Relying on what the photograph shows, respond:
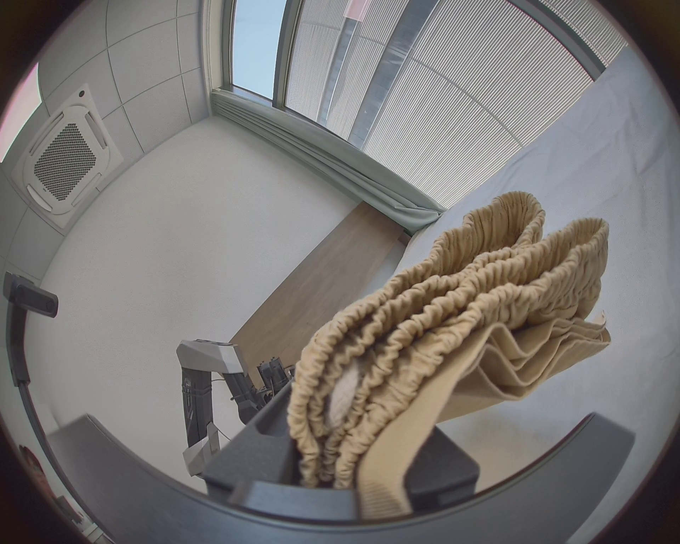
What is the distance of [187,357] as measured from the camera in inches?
11.77

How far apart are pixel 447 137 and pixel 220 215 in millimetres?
1499

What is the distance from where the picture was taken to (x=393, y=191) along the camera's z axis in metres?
1.15

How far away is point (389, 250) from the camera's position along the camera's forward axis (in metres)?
1.27

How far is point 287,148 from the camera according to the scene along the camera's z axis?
1.31m

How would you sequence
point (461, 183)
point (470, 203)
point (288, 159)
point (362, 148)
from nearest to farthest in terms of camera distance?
point (470, 203), point (461, 183), point (362, 148), point (288, 159)

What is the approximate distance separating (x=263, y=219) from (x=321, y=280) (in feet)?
1.90

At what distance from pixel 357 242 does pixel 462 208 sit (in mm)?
675

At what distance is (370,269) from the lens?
46.43 inches

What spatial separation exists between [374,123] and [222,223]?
3.928 feet

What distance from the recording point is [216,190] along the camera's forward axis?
44.83 inches

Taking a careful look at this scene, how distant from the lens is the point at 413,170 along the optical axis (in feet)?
3.48

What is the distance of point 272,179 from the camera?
1.29 meters

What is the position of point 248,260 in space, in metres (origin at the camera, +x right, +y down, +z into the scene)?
(-0.546, -0.075, 1.039)

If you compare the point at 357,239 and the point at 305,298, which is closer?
the point at 305,298

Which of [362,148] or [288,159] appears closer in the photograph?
[362,148]

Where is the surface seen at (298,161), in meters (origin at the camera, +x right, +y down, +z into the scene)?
(-0.350, -0.955, 1.418)

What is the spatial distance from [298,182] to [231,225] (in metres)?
0.61

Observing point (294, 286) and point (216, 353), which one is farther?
point (294, 286)

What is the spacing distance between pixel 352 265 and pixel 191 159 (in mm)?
1656

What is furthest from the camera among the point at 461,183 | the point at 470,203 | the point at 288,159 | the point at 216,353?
the point at 288,159

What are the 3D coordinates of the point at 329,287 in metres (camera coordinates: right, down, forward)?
(-0.055, 0.087, 1.074)

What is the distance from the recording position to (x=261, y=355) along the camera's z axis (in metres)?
0.85
